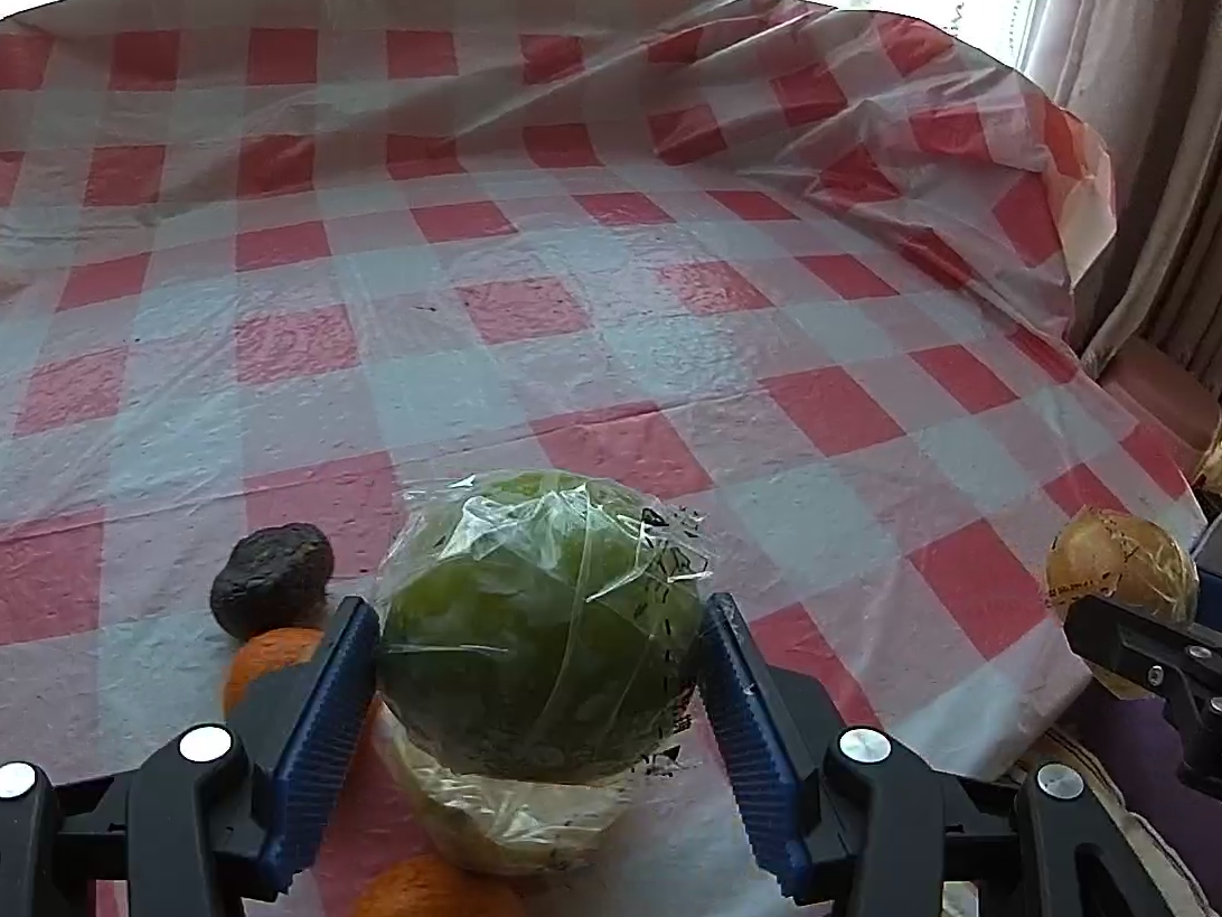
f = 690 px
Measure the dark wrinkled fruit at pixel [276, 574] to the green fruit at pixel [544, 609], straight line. About 10.8cm
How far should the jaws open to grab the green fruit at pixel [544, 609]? About 5.0cm
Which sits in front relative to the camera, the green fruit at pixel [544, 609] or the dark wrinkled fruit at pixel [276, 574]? The green fruit
